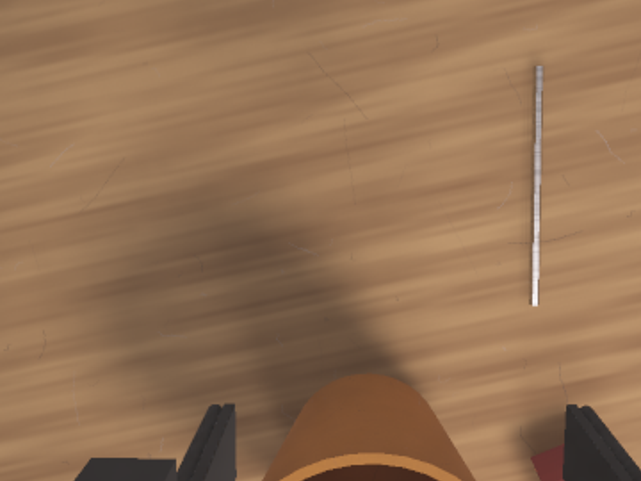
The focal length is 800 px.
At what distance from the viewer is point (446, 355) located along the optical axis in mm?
293

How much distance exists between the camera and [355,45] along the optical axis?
0.274m

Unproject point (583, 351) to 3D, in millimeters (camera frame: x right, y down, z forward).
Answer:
(97, 41, 291)

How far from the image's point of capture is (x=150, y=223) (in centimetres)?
28.9

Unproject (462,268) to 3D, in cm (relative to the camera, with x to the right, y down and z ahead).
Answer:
(5.1, 1.0, 28.7)

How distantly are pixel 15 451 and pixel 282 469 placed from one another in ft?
0.456

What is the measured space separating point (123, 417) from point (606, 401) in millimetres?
180

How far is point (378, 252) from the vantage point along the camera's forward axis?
28.7 centimetres

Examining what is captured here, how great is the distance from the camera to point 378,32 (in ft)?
0.895

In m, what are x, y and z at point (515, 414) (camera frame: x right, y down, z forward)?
(0.073, 0.065, 0.296)

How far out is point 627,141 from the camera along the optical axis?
10.84 inches

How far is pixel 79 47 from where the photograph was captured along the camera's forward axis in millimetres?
279

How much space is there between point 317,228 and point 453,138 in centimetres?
5.8

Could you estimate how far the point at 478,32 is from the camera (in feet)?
0.890

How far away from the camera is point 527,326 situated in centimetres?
29.0
